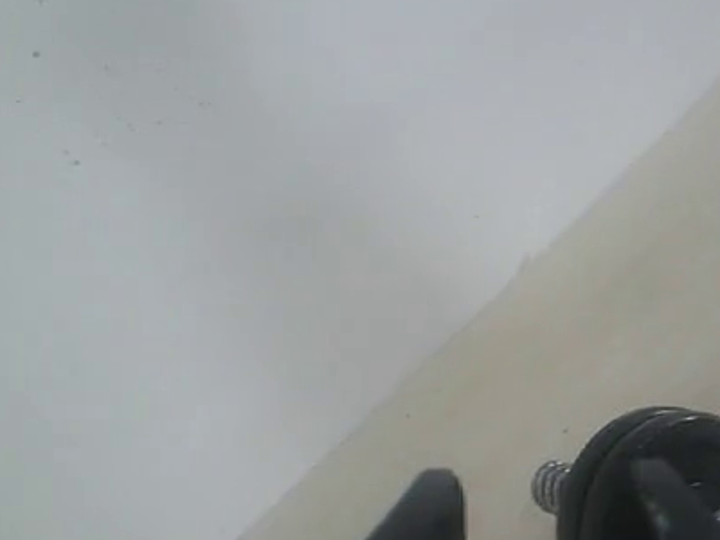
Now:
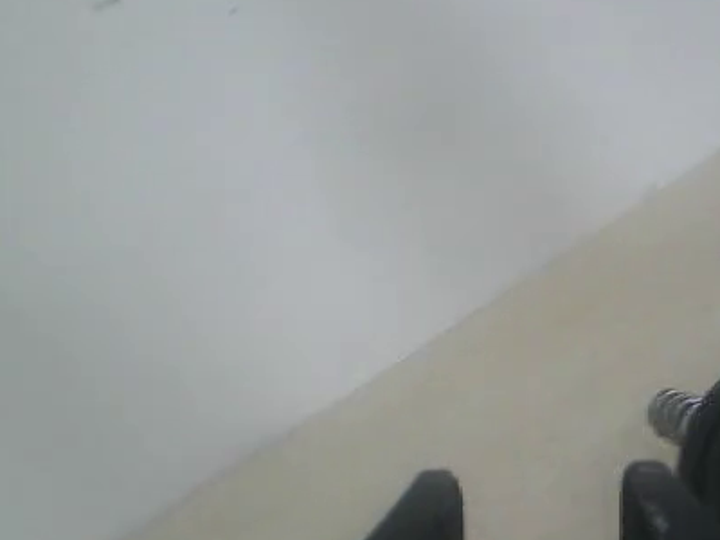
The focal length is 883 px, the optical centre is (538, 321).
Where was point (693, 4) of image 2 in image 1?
[521, 85]
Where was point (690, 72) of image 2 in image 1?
[532, 148]
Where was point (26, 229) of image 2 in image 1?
out of view
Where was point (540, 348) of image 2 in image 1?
[433, 443]
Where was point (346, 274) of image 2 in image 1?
[225, 408]
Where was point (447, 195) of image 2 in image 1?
[315, 309]
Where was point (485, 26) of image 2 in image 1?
[320, 140]
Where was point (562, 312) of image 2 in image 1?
[450, 402]
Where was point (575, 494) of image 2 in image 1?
out of view
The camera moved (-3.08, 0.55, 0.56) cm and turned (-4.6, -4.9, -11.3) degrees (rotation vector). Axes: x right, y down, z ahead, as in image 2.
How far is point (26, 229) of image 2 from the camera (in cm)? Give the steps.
Match in image 1: out of view, so can't triangulate
Depth ≈ 55.0 cm
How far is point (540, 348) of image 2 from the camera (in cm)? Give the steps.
Match in image 1: (433, 443)
Lens distortion: small
Without the rotation = (433, 443) rotated by (4.6, 4.9, 11.3) degrees = (494, 356)
Disparity in x = 494 - 540 = -46 px
Pixels from centre = 494 - 538 = -44 px
Depth = (focal length × move right - pixels from centre × move ahead) / disparity = (883 × (-3.08) - (-44) × 0.56) / (-46) = (-2719.64 - (-24.64)) / (-46) = -2695 / (-46) = 58.6 cm
